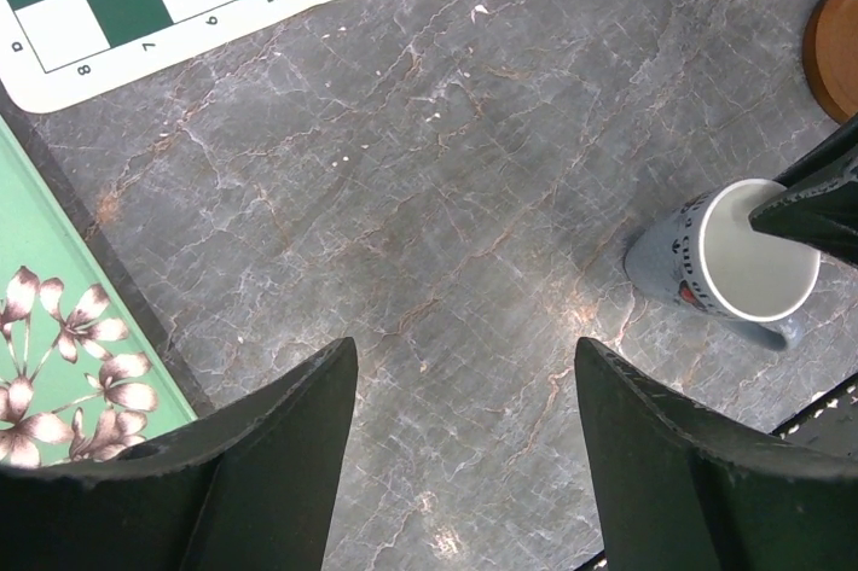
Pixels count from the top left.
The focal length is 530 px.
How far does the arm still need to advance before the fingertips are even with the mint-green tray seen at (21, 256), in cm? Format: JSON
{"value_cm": 11.0}
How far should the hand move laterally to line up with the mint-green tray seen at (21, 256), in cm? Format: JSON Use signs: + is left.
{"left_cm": 24.2}
